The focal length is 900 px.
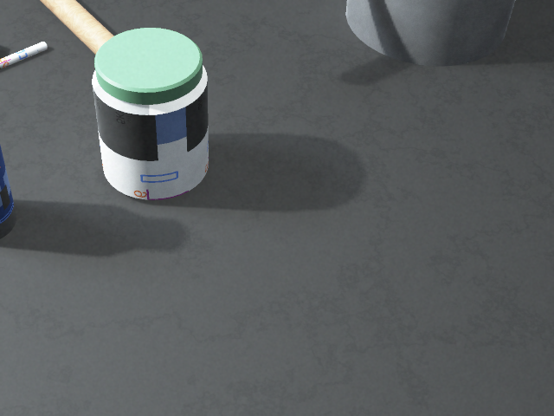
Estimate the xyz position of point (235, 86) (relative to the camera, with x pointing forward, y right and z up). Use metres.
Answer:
(0.837, -0.039, 0.113)

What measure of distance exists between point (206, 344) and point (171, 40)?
234mm

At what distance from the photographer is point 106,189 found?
2.409 ft

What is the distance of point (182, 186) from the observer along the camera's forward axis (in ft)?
2.361

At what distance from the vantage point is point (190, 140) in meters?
0.694

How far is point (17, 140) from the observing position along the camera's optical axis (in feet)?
2.529

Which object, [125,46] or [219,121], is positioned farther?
[219,121]

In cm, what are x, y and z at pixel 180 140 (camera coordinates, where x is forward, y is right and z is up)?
(68.5, -7.3, 5.1)

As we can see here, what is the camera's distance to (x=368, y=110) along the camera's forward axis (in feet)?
2.691

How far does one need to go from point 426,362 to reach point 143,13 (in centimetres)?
48.2

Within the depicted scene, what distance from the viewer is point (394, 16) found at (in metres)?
0.846

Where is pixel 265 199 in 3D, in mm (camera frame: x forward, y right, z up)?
(734, -10, 7)

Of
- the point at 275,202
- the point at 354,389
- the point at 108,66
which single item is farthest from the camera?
the point at 275,202

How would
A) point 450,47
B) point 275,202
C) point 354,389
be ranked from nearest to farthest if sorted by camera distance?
1. point 354,389
2. point 275,202
3. point 450,47

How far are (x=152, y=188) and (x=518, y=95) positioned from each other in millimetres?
363

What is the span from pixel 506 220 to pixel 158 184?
11.08 inches

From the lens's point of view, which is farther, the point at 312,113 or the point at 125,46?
the point at 312,113

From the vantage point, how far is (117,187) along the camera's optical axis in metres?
0.724

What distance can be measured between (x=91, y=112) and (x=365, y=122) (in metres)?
0.245

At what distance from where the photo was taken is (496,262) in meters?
0.697

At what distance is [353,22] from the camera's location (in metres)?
0.899

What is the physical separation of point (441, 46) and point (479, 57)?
0.051m

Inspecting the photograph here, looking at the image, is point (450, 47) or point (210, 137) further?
point (450, 47)
